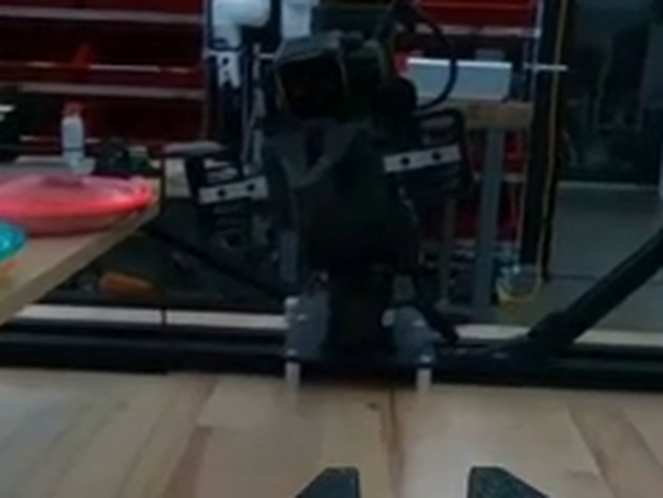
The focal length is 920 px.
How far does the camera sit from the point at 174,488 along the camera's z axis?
55.6 cm

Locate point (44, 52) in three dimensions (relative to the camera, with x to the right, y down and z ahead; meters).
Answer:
(-1.119, -0.755, 3.716)

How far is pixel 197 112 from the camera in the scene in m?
3.705

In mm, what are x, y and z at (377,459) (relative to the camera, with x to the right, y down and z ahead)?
(31, 142, 610)

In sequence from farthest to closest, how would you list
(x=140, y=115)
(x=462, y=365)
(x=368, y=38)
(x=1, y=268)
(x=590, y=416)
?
(x=140, y=115) > (x=462, y=365) > (x=590, y=416) > (x=368, y=38) > (x=1, y=268)

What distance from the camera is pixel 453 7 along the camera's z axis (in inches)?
150.11

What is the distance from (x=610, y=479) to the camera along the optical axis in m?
0.587

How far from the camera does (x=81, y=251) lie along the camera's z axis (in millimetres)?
531

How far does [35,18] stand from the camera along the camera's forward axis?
3.703 meters

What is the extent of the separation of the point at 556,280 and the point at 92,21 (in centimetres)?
216.0

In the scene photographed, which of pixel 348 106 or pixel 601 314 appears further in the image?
pixel 601 314

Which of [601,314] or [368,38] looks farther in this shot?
[601,314]

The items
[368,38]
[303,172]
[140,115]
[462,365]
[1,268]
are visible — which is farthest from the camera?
[140,115]

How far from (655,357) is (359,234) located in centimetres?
28.7

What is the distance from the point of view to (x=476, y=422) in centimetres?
68.3

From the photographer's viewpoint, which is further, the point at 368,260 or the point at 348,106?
the point at 368,260

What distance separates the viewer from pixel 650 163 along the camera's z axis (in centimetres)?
477.8

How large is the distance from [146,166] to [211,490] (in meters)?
2.709

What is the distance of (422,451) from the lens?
62.4 cm

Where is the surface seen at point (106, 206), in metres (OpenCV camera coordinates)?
(-0.139, -0.025, 0.581)

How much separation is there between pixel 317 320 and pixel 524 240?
3.186 metres

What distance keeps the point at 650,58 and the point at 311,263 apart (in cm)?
438.2

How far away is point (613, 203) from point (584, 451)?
4.405 meters
